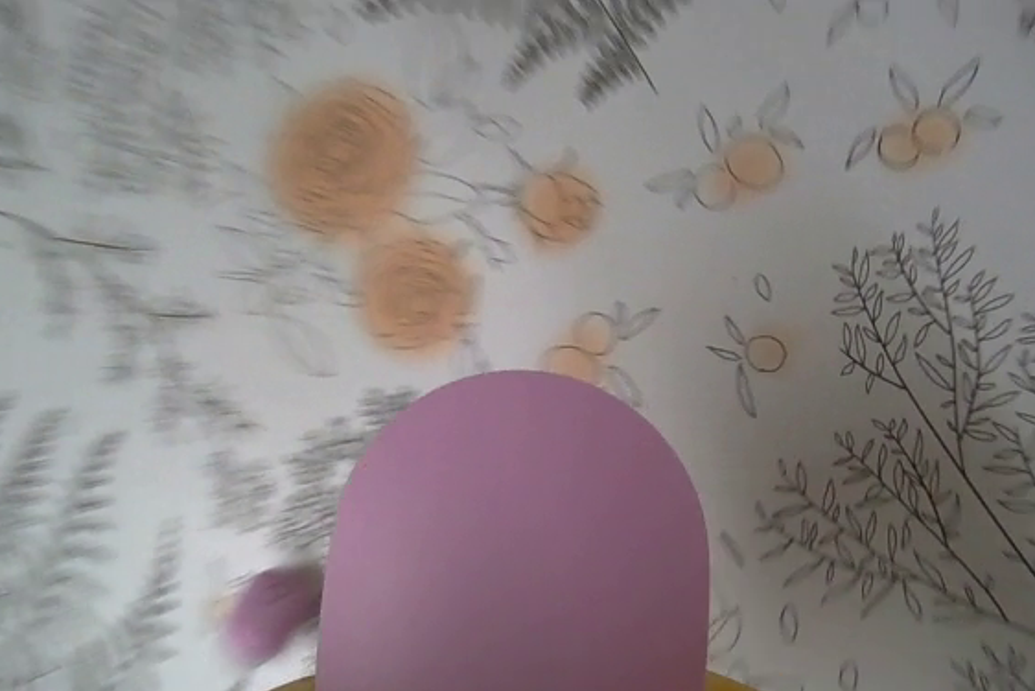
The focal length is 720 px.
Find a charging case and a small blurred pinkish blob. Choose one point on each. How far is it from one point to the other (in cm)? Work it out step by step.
Charging case: at (512, 588), depth ≈ 7.1 cm
Small blurred pinkish blob: at (273, 612), depth ≈ 16.2 cm
Offset across the image ≈ 5.6 cm
Depth offset = 16.2 - 7.1 = 9.1 cm
Total distance = sqrt(offset across the image^2 + depth offset^2) = sqrt(5.6^2 + 9.1^2) = 10.7 cm
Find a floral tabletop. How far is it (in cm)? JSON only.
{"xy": [853, 257], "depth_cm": 15.3}
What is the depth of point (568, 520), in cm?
7.2
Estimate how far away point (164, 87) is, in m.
0.194
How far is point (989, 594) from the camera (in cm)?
14.3
